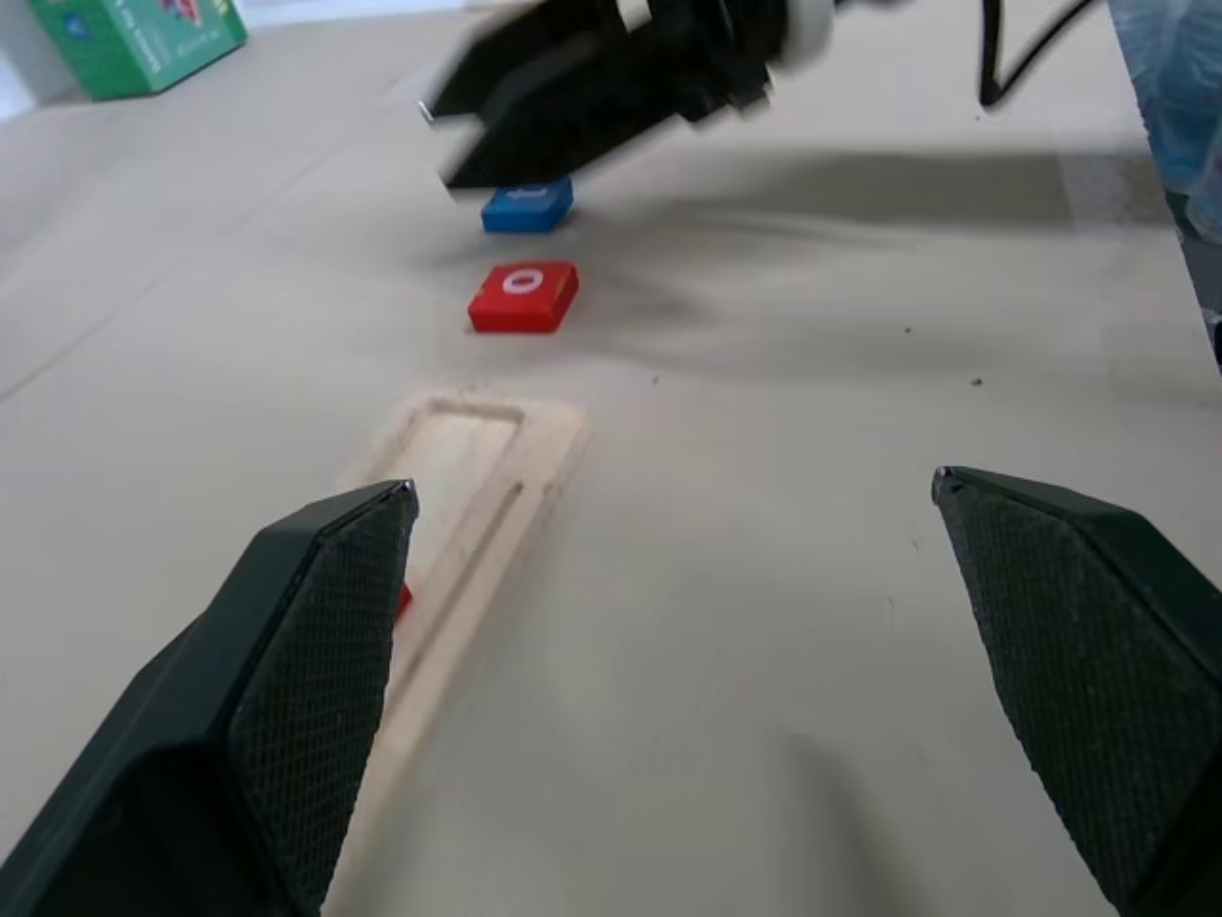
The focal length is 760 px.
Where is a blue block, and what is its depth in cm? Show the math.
Position in the image: (524, 207)
Edges: (482, 218), (574, 201)
Span in the image = sqrt((574 - 482)**2 + (218 - 201)**2) = 94 px
Actual span ~ 3.6 cm
Depth = focal length * actual span / span in the image = 760 * 3.6 / 94 = 29.1 cm
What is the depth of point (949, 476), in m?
0.10
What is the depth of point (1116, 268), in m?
0.21
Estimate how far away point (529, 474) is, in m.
0.20
